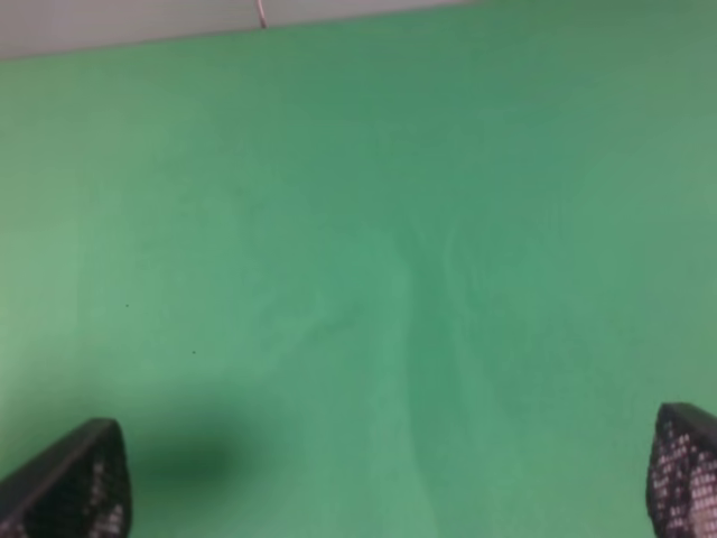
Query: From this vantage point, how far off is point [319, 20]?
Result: 0.646 meters.
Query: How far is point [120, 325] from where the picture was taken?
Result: 0.439 meters.
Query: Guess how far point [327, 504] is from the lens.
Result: 0.356 meters.
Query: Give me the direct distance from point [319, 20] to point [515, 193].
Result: 0.279 meters.
